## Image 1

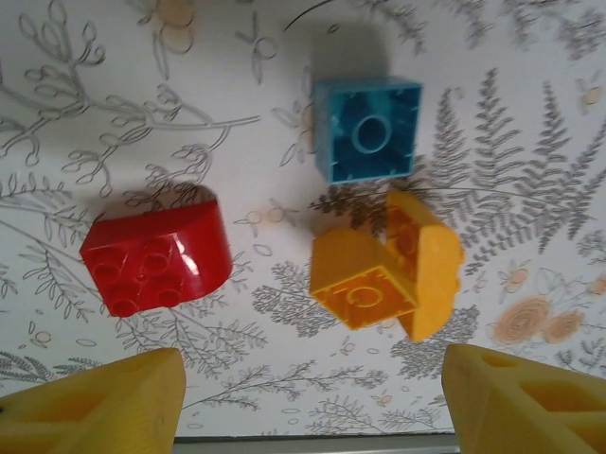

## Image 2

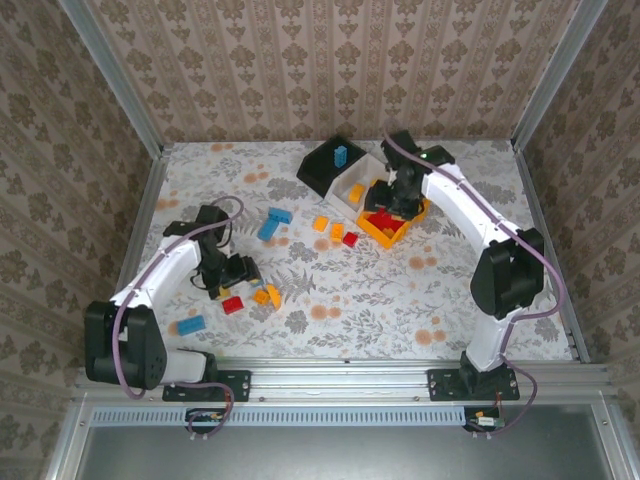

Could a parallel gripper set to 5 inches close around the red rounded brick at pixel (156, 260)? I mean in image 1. Yes
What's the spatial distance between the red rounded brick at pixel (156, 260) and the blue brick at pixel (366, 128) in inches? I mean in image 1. 3.4 inches
